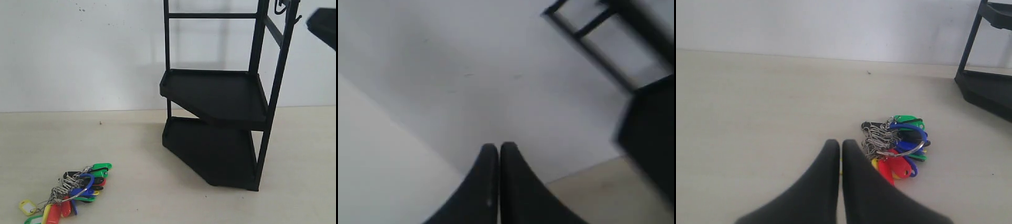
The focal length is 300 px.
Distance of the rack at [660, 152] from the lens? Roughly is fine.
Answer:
approx. 0.38 metres
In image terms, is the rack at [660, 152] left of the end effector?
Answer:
nope
